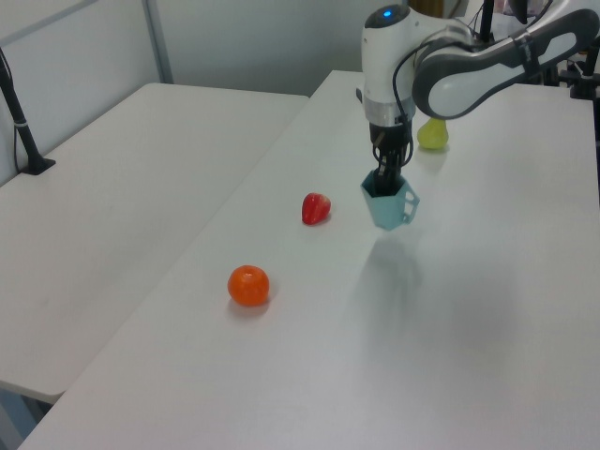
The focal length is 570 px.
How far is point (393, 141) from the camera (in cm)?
99.4
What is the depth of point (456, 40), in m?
0.848
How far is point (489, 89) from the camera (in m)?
0.819
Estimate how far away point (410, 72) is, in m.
0.911
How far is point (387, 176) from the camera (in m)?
1.022
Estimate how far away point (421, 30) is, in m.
0.870
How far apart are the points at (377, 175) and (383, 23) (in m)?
0.272
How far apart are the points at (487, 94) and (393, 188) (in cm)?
30.9
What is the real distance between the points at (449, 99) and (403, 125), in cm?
16.8
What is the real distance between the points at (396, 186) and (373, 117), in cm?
17.5
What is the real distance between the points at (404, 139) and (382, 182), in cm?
10.4
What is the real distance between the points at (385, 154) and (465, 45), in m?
0.239
